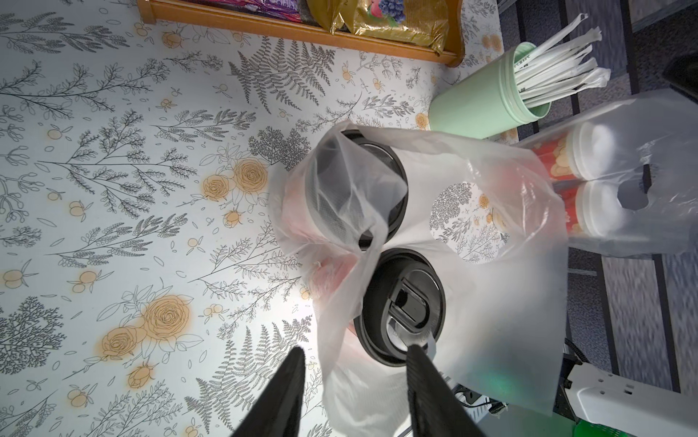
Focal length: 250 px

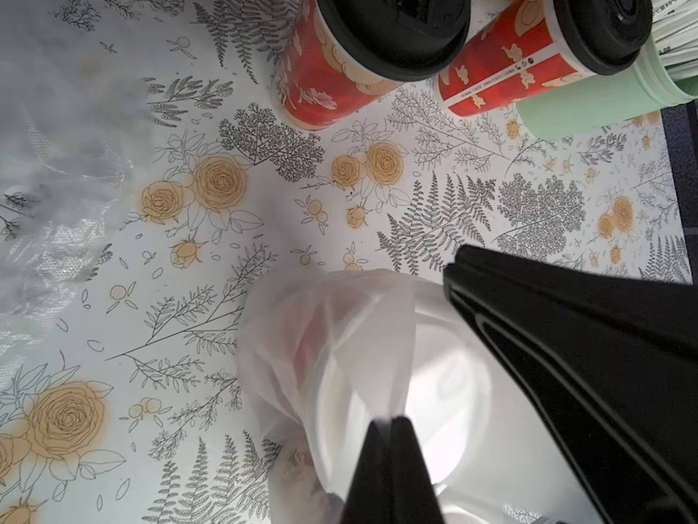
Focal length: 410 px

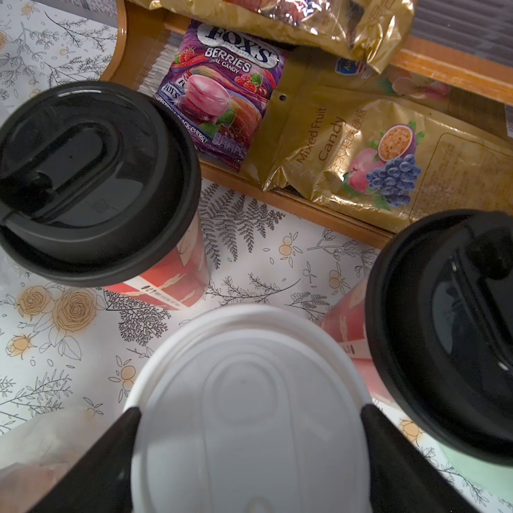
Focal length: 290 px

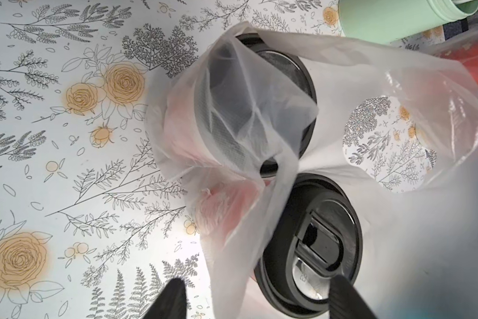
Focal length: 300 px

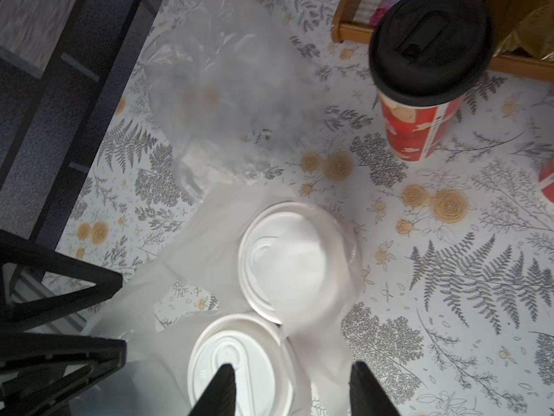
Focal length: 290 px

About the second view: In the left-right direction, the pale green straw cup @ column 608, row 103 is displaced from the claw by 21.8 cm right.
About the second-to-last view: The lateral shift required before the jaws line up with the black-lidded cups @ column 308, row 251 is 3.5 cm right.
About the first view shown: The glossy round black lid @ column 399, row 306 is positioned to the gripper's right.
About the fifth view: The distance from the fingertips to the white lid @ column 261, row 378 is 12.6 cm.
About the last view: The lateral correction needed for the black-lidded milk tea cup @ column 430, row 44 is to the right.
